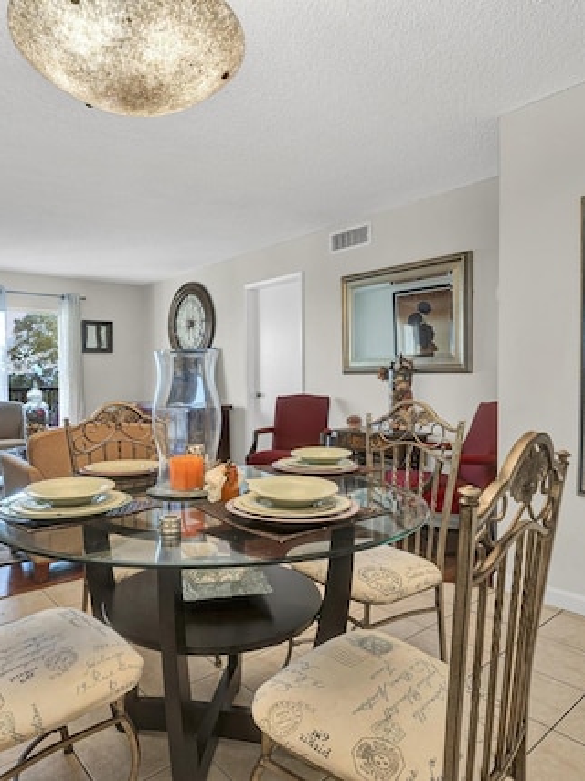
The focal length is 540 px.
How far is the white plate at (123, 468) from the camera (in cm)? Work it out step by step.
Edges: (79, 471), (158, 466)
Physical span ≈ 28.7 cm
Span in pixels = √((158 - 79)² + (471 - 466)²) = 79 px
Depth = focal length · physical span / span in pixels = 540 · 28.7 / 79 = 196.2 cm
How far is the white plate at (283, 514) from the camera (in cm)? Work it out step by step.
Edges: (225, 508), (358, 511)
Physical span ≈ 32.7 cm
Span in pixels = √((358 - 225)² + (511 - 508)²) = 133 px
Depth = focal length · physical span / span in pixels = 540 · 32.7 / 133 = 132.8 cm
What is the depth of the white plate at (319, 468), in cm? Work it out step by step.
Edges: (271, 466), (360, 468)
Physical span ≈ 32.5 cm
Span in pixels = √((360 - 271)² + (468 - 466)²) = 89 px
Depth = focal length · physical span / span in pixels = 540 · 32.5 / 89 = 197.2 cm
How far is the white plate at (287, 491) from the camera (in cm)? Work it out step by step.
Edges: (248, 491), (338, 491)
Physical span ≈ 24.0 cm
Span in pixels = 338 - 248 = 90 px
Depth = focal length · physical span / span in pixels = 540 · 24.0 / 90 = 144.0 cm
